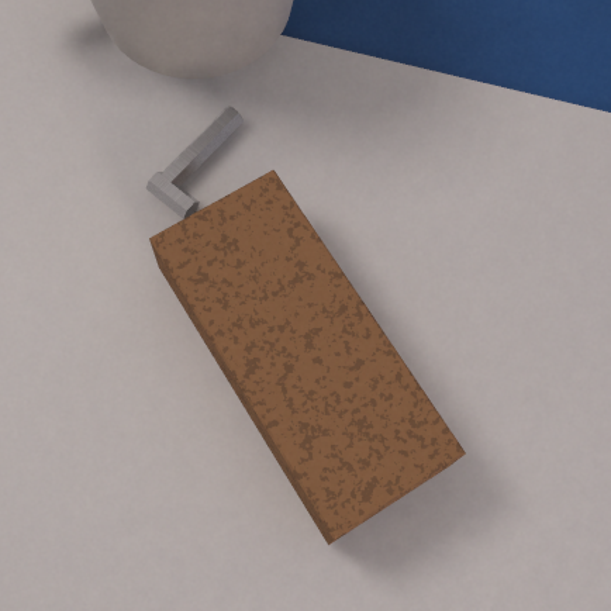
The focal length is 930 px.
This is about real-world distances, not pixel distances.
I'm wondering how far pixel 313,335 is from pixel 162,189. 91 millimeters
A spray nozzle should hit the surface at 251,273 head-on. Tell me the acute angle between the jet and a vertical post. 0 deg
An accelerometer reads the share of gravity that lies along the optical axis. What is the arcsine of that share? 72 deg
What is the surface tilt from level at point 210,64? 83 deg
